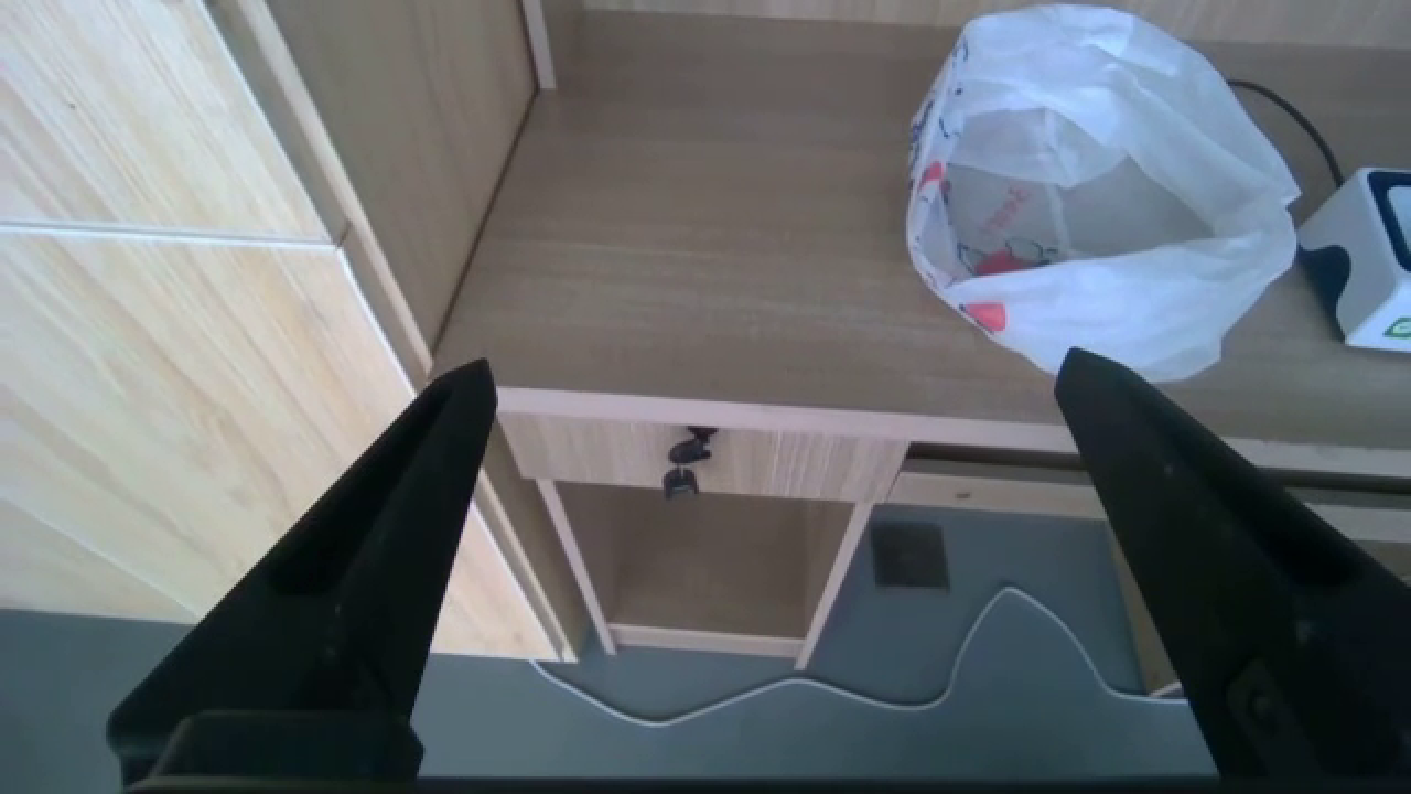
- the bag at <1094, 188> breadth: 25.0 cm
